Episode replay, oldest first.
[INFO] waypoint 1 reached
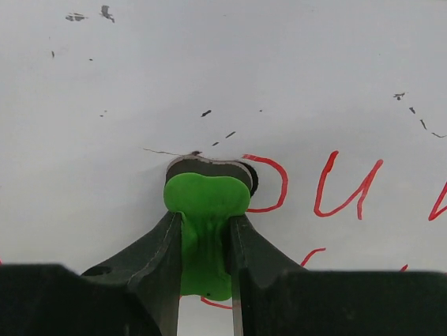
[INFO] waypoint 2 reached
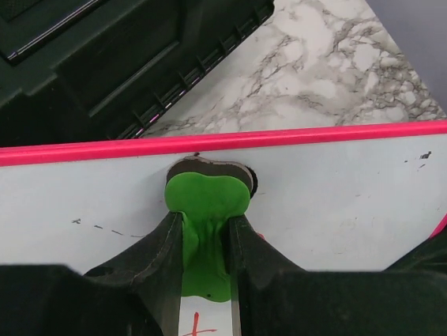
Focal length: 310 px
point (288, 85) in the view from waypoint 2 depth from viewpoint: 44 cm
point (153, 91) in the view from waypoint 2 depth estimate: 26 cm
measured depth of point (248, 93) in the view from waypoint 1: 13 cm
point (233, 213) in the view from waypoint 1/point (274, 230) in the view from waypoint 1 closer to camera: point (233, 213) in the view from waypoint 1
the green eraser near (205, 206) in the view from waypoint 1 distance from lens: 13 cm
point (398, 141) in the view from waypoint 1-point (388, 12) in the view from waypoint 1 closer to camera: point (388, 12) in the view from waypoint 1
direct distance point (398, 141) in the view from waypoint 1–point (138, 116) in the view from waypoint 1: 12 cm
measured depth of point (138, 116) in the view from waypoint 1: 13 cm
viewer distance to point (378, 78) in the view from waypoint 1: 12 cm
